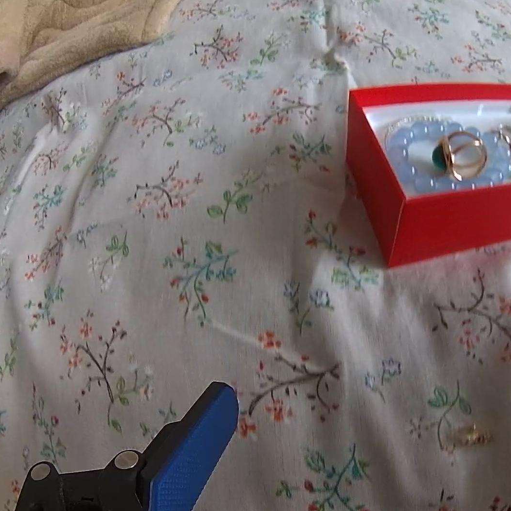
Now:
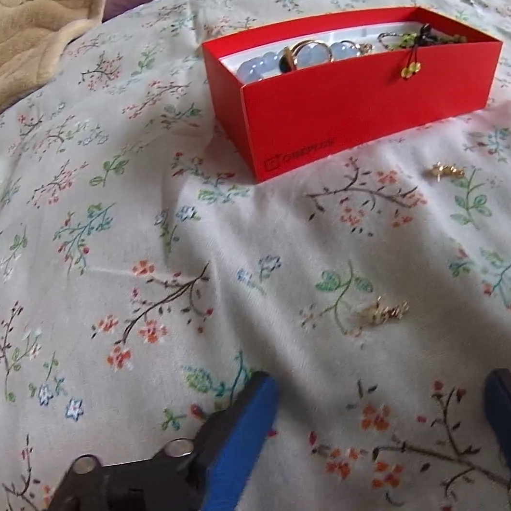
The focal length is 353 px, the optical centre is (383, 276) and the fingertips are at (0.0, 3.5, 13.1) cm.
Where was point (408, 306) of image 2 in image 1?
[493, 435]
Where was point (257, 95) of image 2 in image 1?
[415, 211]
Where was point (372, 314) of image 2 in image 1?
[466, 437]
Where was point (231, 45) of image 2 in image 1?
[377, 97]
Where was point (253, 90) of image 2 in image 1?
[412, 206]
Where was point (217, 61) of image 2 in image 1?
[363, 118]
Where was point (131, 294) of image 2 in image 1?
[257, 366]
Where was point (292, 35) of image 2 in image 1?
[442, 98]
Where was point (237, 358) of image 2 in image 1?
[350, 450]
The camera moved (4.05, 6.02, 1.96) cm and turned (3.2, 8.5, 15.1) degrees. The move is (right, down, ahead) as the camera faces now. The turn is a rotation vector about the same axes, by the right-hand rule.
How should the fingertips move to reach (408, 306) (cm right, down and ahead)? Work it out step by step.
In image 1: (493, 435)
Lens distortion: too large to triangulate
Depth by eye ≈ 13.8 cm
Right of the camera = (x - centre x) · depth / focal length = (408 - 383) · 13.8 / 353 = 1.0 cm
Down from the camera = (y - centre y) · depth / focal length = (306 - 276) · 13.8 / 353 = 1.2 cm
Offset = (right, down, depth) - fingertips = (1.0, 1.2, 13.8) - (0.0, 3.5, 13.1) = (1.0, -2.3, 0.7) cm
Between the fingers? no
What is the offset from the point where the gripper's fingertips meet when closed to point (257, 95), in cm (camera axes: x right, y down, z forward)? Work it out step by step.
In image 1: (415, 211)
Lens distortion: too large to triangulate
Depth by eye ≈ 13.7 cm
Right of the camera ≈ -5.7 cm
Down from the camera ≈ -8.2 cm
Offset = (right, down, depth) - fingertips = (-5.7, -8.2, 13.7) - (0.0, 3.5, 13.1) = (-5.7, -11.7, 0.6) cm
Between the fingers? no
